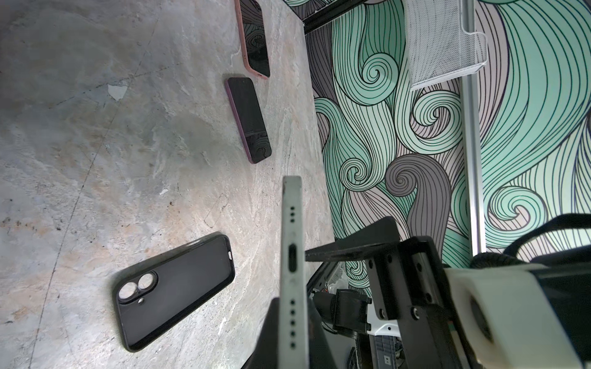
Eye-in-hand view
If a spotlight crossed the photo starting at the right edge, would it light the black phone case at pixel 175,291 after or before lighting the centre?
After
If every pixel's x were replaced by width minus x, which side would the black phone case at pixel 175,291 land on, right or left?
Right
